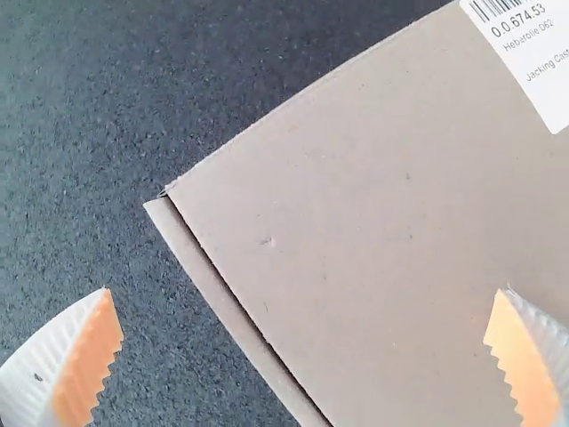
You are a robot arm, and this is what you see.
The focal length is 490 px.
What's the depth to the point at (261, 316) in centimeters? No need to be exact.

The depth is 12 cm.

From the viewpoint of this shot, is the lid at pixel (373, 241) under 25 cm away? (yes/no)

yes

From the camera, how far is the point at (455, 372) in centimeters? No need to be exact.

Around 12 cm.

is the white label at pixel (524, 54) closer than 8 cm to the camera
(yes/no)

no

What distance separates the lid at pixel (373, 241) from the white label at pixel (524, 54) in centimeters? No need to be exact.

Somewhere around 7 cm.

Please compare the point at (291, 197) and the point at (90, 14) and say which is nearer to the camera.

That's the point at (291, 197).

